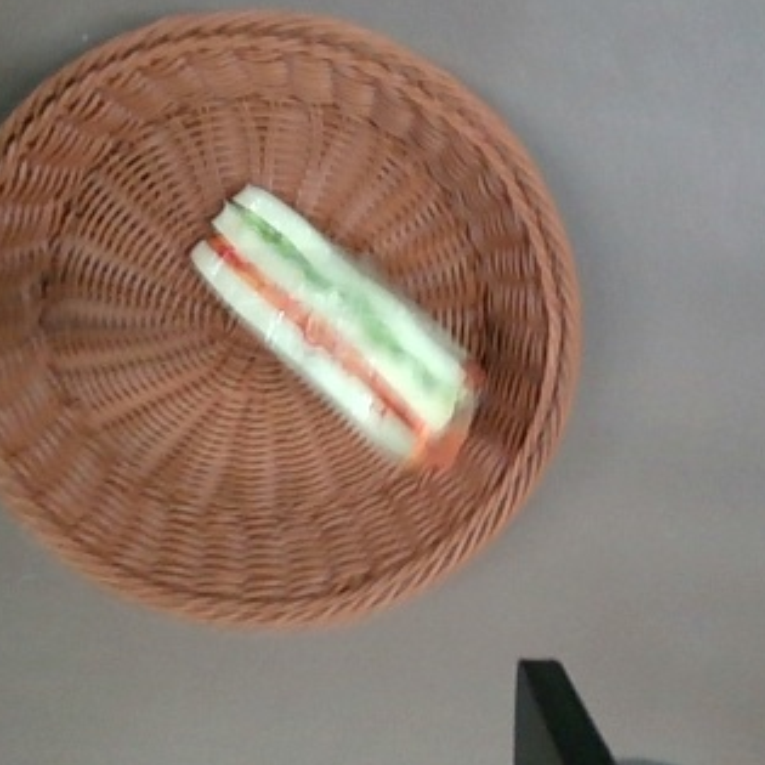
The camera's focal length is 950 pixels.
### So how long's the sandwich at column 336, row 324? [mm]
150 millimetres

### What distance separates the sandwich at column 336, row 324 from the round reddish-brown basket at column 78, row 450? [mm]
169 millimetres

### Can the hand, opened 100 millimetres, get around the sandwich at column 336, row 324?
Yes

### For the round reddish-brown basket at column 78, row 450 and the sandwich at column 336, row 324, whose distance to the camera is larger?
The round reddish-brown basket

